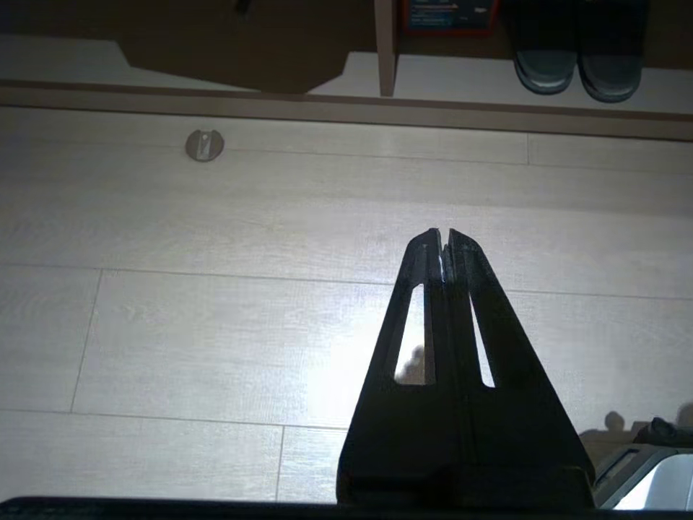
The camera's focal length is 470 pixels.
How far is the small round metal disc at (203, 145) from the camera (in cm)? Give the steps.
True span ≈ 5.8 cm
Opposite edges: (185, 145), (223, 145)
Apparent span = 223 - 185 = 38 px
Depth = focal length × true span / apparent span = 470 × 5.8 / 38 = 71.7 cm
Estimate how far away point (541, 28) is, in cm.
64.9
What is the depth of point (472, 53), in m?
0.673
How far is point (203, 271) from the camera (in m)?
0.671
